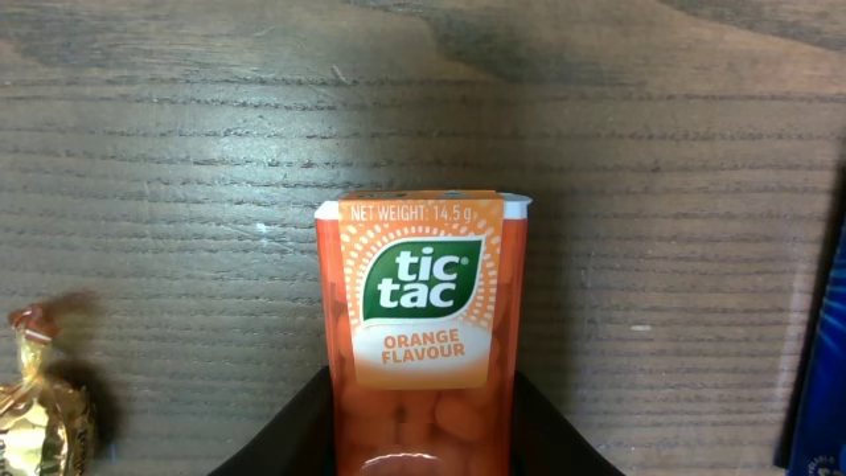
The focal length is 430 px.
Q: To help a person at the camera spot the orange candy at (459, 418), should I tell them it's left or right of the gold-wrapped candy at (48, 430)?
A: right
Q: Starting at the middle of the photo, does the path to the gold-wrapped candy at (48, 430) head away from or towards the left border?
A: towards
